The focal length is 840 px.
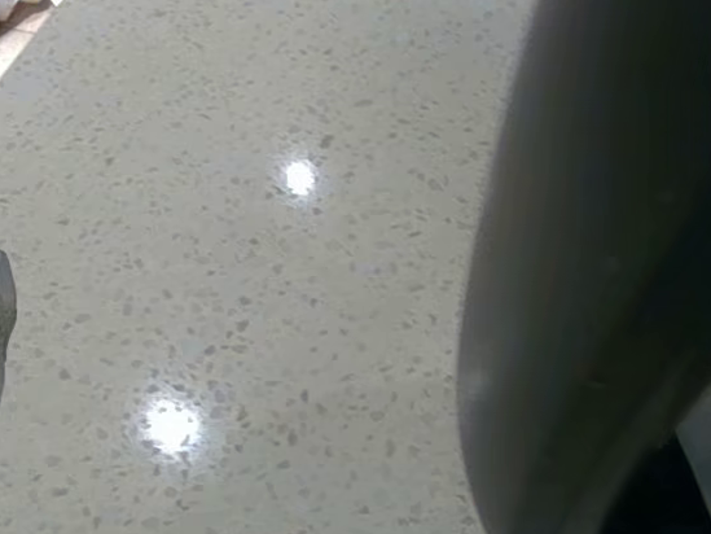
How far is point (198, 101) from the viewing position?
1.084 feet

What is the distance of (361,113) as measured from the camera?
0.32m

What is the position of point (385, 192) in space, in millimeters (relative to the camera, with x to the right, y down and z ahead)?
(9, -25, 298)

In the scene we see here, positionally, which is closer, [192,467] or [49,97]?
[192,467]

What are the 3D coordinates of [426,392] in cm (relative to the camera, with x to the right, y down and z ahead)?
(2.0, 3.8, 25.3)

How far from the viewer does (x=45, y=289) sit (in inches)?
11.13

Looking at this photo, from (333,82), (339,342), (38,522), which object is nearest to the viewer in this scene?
(38,522)

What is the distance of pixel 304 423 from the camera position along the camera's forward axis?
9.81 inches

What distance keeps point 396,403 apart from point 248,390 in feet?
0.15

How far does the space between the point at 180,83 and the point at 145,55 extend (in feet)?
0.08

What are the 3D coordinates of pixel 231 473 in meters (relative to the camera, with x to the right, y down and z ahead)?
(-0.037, 0.061, 0.241)

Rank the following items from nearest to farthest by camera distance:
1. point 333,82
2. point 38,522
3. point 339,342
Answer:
point 38,522 < point 339,342 < point 333,82

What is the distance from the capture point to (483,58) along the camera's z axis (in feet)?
1.09

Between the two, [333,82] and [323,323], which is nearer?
[323,323]

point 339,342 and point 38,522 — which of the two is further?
point 339,342

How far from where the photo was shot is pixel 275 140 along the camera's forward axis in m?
0.32

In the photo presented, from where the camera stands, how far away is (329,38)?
1.134 feet

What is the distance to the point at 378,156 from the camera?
30.8 cm

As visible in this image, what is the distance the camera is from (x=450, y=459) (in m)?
0.24

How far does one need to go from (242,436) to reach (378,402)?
0.04m

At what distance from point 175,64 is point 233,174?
6.8 centimetres

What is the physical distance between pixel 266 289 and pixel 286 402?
42mm
